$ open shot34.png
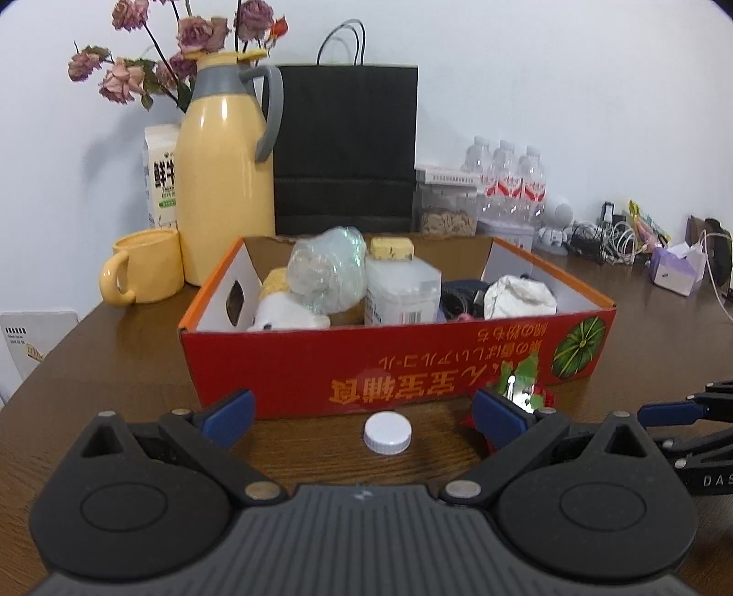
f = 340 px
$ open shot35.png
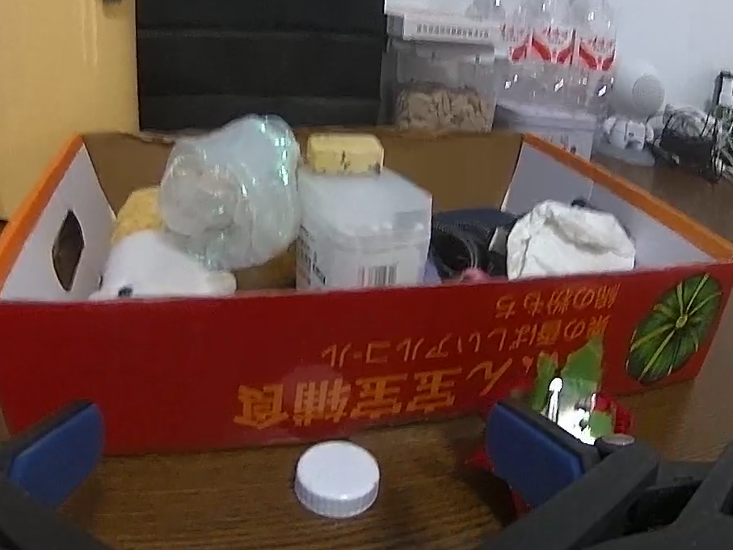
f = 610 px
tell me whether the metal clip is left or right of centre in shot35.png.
right
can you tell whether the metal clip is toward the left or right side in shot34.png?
right
